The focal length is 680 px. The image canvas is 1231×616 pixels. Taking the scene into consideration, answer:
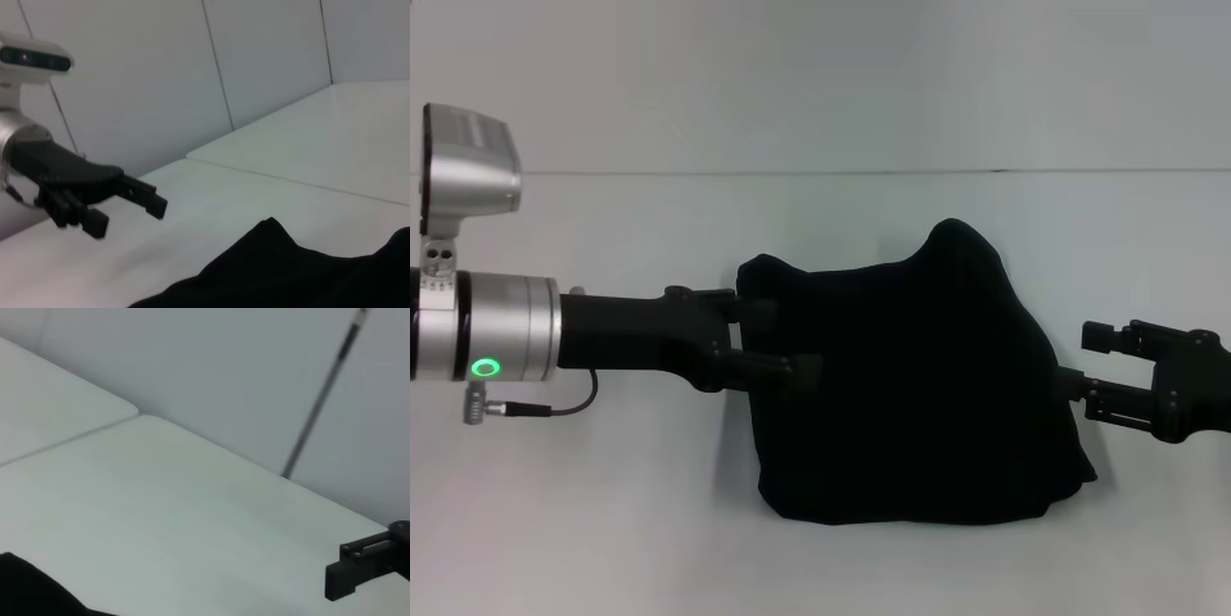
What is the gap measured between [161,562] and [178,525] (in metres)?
0.07

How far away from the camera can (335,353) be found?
76.0 centimetres

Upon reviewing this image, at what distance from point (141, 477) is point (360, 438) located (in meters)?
0.27

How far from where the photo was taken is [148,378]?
840 millimetres

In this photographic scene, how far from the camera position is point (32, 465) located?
59.4 cm

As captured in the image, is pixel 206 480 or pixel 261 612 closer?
pixel 261 612

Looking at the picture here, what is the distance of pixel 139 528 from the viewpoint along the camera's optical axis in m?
0.56

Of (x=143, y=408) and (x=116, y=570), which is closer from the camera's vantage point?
(x=116, y=570)

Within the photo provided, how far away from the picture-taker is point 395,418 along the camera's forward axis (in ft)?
2.49

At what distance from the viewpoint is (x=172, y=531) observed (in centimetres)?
58.6

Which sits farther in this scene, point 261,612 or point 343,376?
point 343,376

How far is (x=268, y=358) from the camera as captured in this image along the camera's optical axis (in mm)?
785

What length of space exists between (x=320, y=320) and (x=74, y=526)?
382 millimetres

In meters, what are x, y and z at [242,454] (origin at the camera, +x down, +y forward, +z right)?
(-0.009, 0.827, 0.046)

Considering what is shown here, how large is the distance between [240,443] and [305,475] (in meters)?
0.09

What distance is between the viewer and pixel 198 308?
2.607ft

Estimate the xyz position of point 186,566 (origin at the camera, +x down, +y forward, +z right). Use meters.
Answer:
(0.084, 0.538, -0.015)

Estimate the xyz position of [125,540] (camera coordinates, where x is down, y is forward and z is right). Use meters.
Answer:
(0.063, 0.540, -0.064)

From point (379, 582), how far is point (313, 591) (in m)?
0.09

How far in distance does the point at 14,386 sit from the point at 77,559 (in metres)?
0.33

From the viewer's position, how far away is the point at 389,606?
0.61 metres
